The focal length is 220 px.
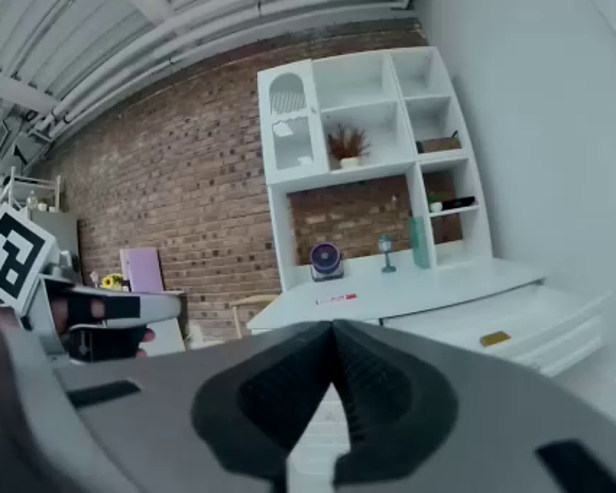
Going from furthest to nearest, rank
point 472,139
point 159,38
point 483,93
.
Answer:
point 159,38, point 472,139, point 483,93

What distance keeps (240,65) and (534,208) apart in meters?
2.032

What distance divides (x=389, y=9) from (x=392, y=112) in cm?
112.9

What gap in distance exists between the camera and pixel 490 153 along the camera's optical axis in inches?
31.08

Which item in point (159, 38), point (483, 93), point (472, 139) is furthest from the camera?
point (159, 38)

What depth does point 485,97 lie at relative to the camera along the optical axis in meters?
0.692

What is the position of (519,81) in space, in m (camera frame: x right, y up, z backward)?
(0.824, 0.613, -0.459)

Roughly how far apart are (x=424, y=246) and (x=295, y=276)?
682 mm

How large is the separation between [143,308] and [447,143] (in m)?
1.173

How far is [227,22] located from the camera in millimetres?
1052

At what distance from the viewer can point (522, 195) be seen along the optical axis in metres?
0.652

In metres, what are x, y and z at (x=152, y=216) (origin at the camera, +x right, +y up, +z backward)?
(-1.197, 0.192, -1.505)

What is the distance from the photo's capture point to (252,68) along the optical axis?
127.7 centimetres

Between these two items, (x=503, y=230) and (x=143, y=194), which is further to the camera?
(x=143, y=194)

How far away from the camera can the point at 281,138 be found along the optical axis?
0.957 metres

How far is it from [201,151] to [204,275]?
2.822 feet

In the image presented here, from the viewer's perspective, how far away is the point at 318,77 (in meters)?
0.999

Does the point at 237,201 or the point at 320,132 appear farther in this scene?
the point at 237,201

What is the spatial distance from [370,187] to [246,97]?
3.532 ft

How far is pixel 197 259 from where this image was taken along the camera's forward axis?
1.445 m

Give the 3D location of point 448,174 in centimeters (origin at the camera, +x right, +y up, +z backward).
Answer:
(80.4, 39.3, -104.0)

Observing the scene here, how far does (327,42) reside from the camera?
116.2 centimetres

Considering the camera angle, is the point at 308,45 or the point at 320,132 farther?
the point at 308,45
